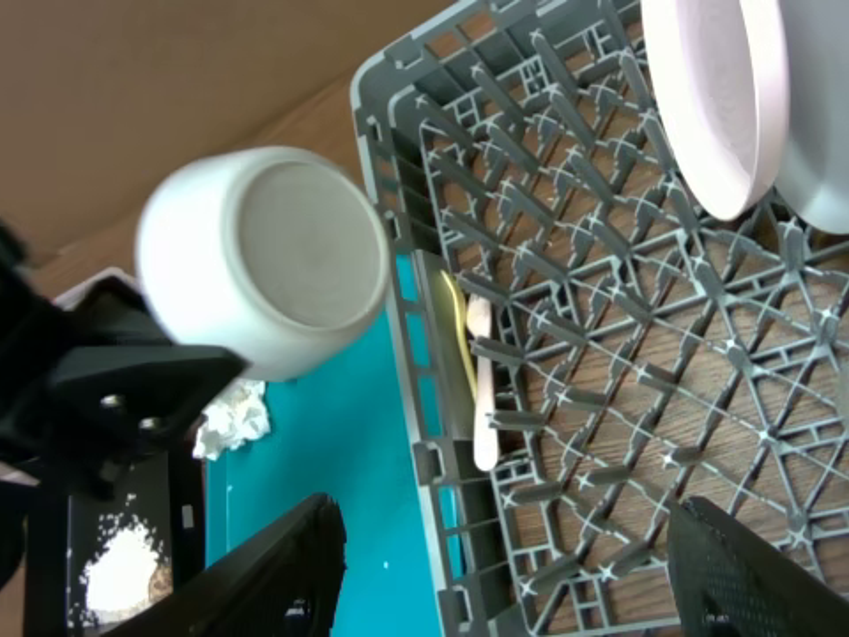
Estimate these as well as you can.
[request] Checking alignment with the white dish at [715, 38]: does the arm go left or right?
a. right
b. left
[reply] a.
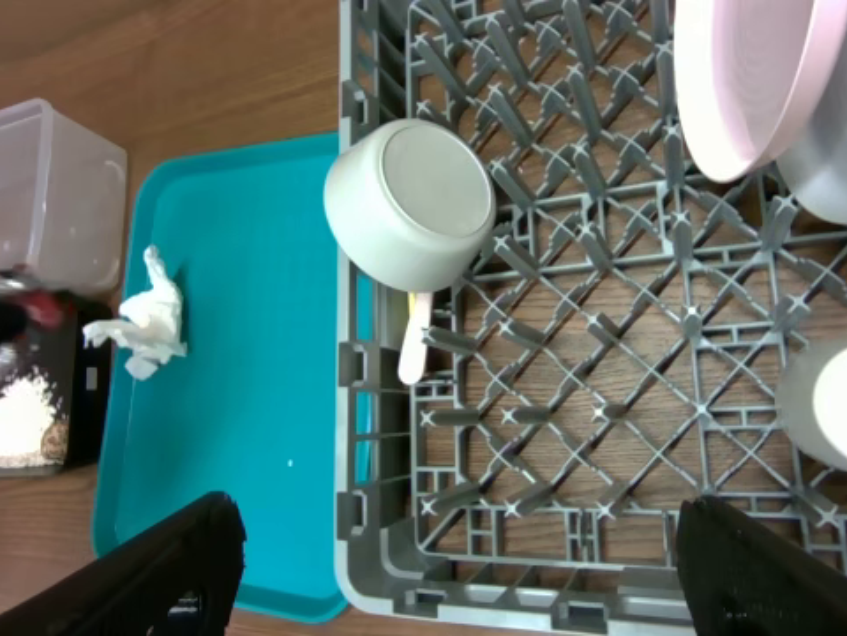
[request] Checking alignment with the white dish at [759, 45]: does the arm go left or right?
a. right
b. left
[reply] a.
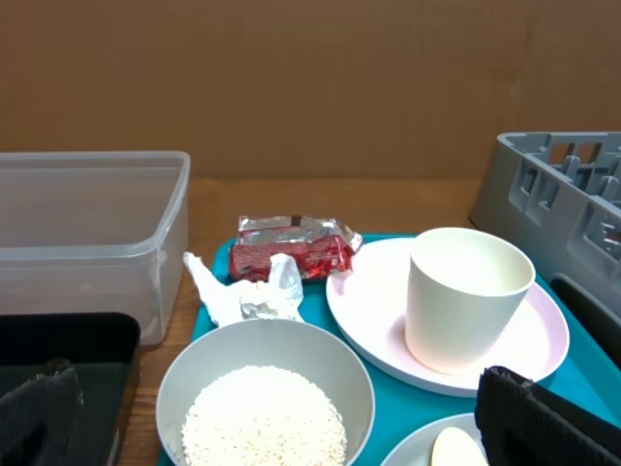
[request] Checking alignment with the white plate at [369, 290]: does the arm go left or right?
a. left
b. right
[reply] b.
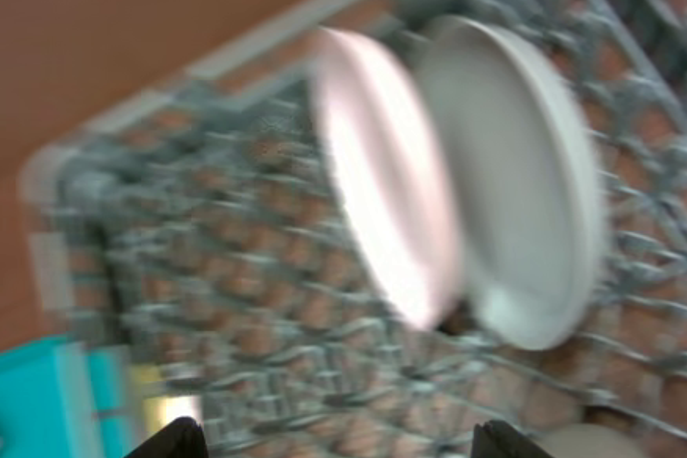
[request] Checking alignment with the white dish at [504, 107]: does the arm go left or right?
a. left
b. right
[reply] b.
